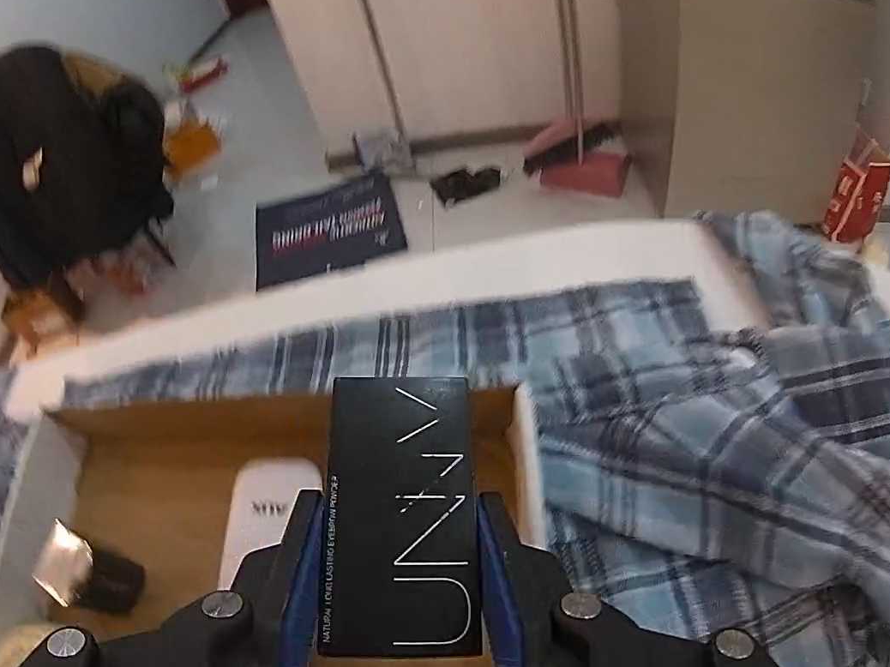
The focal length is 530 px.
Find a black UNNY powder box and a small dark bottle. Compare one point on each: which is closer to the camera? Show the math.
Black UNNY powder box: pixel (402, 514), depth ≈ 11.2 cm
Small dark bottle: pixel (109, 579), depth ≈ 19.0 cm
Depths: 11.2 < 19.0
Closer to the camera: black UNNY powder box
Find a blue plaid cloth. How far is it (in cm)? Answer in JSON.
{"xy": [782, 484], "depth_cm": 14.9}
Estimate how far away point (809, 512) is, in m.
0.136
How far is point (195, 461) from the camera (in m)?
0.239
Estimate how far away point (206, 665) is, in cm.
6.4
